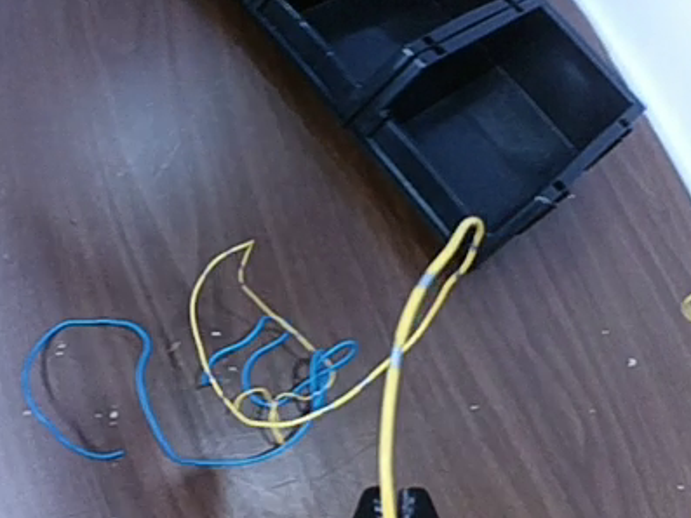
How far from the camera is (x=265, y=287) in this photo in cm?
35.0

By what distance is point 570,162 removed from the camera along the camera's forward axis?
341 millimetres

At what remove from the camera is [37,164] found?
1.105ft

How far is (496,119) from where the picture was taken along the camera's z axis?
44.0 centimetres

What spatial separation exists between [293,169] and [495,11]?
177mm

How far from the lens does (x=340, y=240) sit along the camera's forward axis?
373 millimetres

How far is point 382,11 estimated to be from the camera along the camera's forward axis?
0.451 meters

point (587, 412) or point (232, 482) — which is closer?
point (232, 482)

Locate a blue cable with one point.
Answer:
[317,379]

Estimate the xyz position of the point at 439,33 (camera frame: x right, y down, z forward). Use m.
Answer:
(0.059, -0.142, 0.351)

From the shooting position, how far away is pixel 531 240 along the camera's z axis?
41.1 centimetres

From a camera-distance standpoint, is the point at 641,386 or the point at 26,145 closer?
the point at 26,145

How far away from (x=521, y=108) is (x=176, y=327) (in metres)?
0.311

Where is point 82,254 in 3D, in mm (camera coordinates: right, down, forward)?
(-155, 0, 327)

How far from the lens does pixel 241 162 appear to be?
374 mm

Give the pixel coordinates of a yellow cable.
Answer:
[420, 312]

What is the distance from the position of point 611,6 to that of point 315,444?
1.657ft

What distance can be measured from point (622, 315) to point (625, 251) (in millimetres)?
55

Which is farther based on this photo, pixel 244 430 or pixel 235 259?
pixel 235 259
